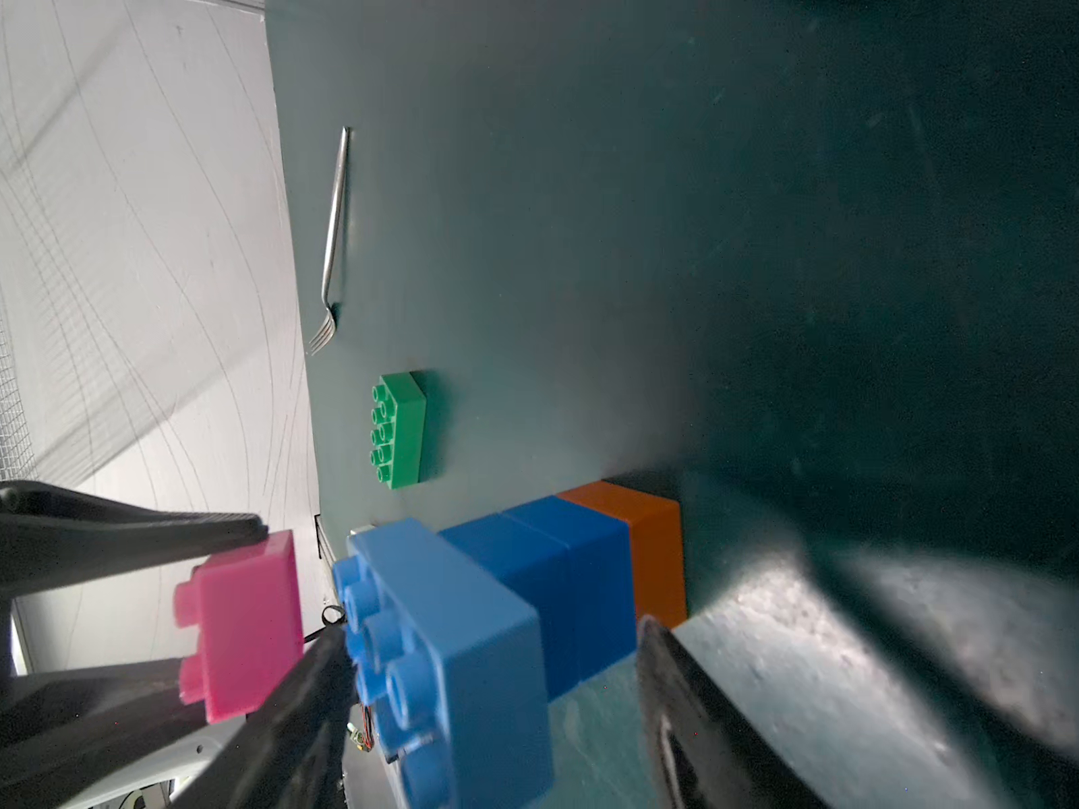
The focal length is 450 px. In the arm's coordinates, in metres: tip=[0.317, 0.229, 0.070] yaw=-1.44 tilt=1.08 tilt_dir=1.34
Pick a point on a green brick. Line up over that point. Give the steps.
Green brick: pixel (397, 397)
Where the gripper would land: (568, 621)
Gap right in the image ≈ -0.184 m
Gap up in the image ≈ 0.023 m
Image right, in the arm's axes = (cos(yaw), sin(yaw)) = (cos(-1.44), sin(-1.44)) = (0.130, -0.991)
Image up, in the arm's axes = (-sin(yaw), cos(yaw)) = (0.991, 0.130)
Move = gap right × image right + gap up × image up = -0.184 × (0.130, -0.991) + 0.023 × (0.991, 0.130) = (-0.001, 0.185) m
New position = tip + move = (0.317, 0.229) + (-0.001, 0.185) = (0.316, 0.414) m
Distance to move = √((-0.001)² + 0.185²) = 0.185 m
Already lined up (within 0.02 m)? 0.185 ≥ 0.02, so no
